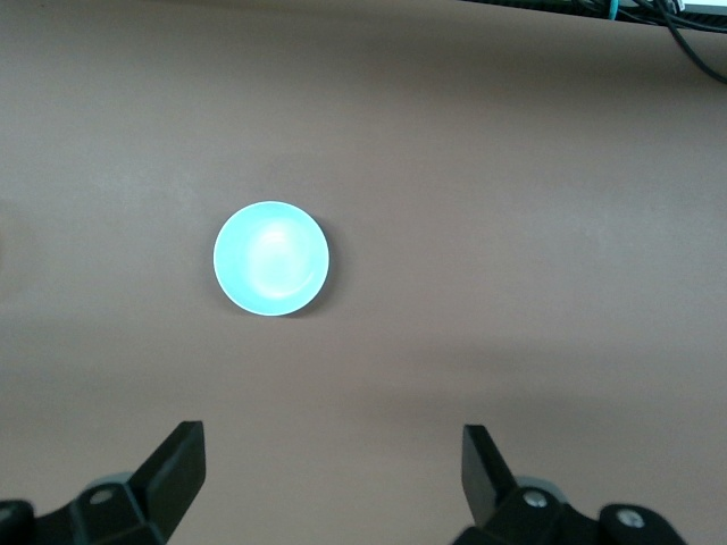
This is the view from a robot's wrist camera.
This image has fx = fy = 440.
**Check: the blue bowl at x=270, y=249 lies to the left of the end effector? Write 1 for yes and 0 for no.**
1

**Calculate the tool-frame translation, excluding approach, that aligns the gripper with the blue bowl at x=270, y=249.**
93 millimetres to the left and 49 millimetres up.

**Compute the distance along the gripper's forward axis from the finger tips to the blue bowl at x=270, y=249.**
340 millimetres.

